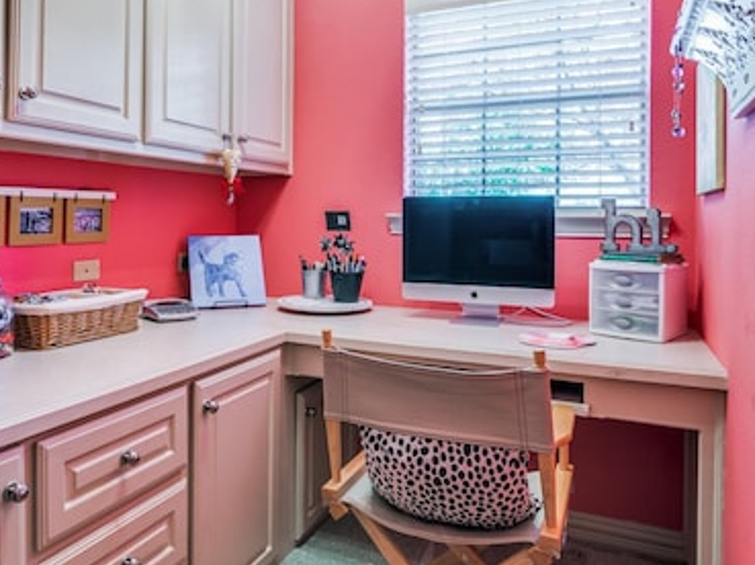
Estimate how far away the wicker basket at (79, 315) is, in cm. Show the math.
Edge pixels: (13, 325), (143, 306)
Physical size ≈ 39.1 cm
Size in the image = √((143 - 13)² + (325 - 306)²) = 131 px
Focal length ≈ 580 px
Distance = focal length × physical size / size in the image = 580 × 39.1 / 131 = 173.1 cm
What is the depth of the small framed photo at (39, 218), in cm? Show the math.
Edge pixels: (8, 221), (63, 221)
Physical size ≈ 17.8 cm
Size in the image = 63 - 8 = 55 px
Distance = focal length × physical size / size in the image = 580 × 17.8 / 55 = 187.7 cm
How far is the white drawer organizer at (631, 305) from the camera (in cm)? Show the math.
Edge pixels: (588, 300), (687, 300)
Physical size ≈ 31.2 cm
Size in the image = 687 - 588 = 99 px
Distance = focal length × physical size / size in the image = 580 × 31.2 / 99 = 182.8 cm
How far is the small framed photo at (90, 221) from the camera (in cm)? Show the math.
Edge pixels: (87, 198), (87, 243)
Physical size ≈ 15.8 cm
Size in the image = 243 - 198 = 45 px
Distance = focal length × physical size / size in the image = 580 × 15.8 / 45 = 203.6 cm
